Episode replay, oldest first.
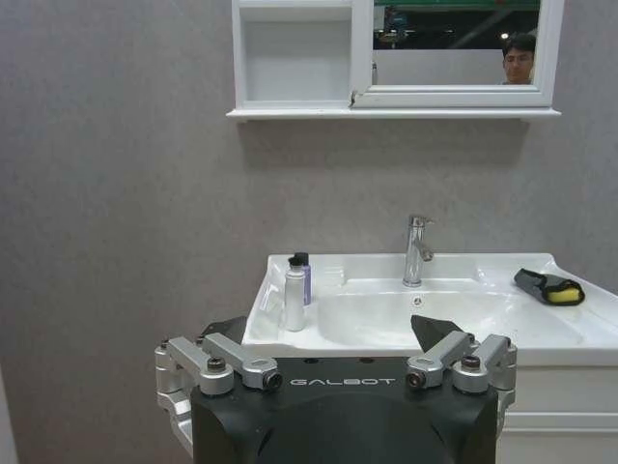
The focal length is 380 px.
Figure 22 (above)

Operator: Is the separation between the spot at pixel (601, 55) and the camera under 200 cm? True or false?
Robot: True
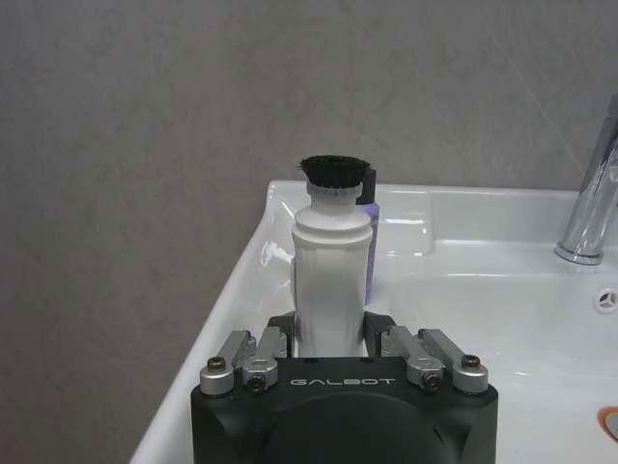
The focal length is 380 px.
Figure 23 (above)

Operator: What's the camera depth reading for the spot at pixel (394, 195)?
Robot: 50.1 cm
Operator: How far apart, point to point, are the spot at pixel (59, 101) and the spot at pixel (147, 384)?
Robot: 46.5 cm
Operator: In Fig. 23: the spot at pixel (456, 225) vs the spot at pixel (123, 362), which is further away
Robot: The spot at pixel (123, 362)
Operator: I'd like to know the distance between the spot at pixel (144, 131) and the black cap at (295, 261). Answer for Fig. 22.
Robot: 60.3 cm
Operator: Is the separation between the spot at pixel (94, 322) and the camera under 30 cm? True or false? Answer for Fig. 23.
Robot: False
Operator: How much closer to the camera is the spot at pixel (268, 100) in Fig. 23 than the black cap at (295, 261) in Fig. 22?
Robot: 25.4 cm
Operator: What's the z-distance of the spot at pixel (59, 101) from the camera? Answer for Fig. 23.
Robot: 49.7 cm
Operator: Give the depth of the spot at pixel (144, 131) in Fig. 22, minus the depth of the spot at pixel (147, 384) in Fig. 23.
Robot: 36.4 cm
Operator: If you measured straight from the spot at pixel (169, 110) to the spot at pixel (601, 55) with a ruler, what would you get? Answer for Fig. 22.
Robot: 113.7 cm
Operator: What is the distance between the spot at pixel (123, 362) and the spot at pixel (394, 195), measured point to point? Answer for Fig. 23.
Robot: 52.4 cm
